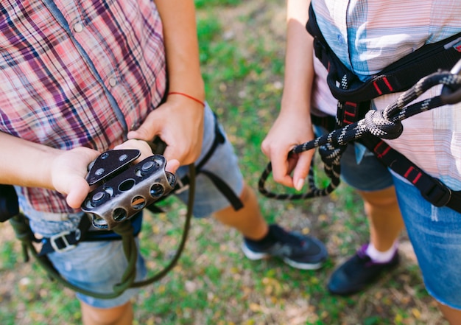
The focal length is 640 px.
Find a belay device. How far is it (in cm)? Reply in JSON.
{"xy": [124, 186], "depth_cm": 92.7}
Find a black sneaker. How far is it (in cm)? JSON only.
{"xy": [289, 249], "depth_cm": 169.5}
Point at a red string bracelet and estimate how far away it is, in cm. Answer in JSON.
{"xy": [186, 96], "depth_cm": 119.3}
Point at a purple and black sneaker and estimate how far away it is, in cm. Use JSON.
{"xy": [359, 273], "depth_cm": 159.8}
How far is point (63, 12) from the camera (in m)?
1.01
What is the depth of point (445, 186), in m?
0.98
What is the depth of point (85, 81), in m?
1.06
